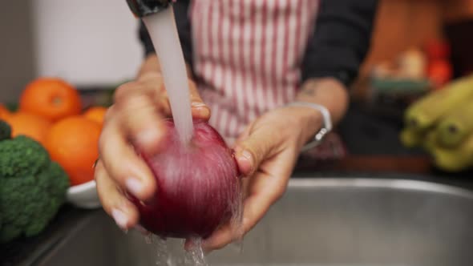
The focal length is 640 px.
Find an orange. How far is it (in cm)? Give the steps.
Pixel: (74, 147)
Opposite edges: (70, 117), (81, 183)
Size in pixels = √((81 − 70)² + (183 − 117)²) = 67 px
True size ≈ 7.3 cm
Depth = focal length × true size / size in pixels = 640 × 7.3 / 67 = 69.7 cm
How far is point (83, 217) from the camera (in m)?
0.69
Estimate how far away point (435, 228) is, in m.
0.82
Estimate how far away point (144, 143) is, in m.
0.48
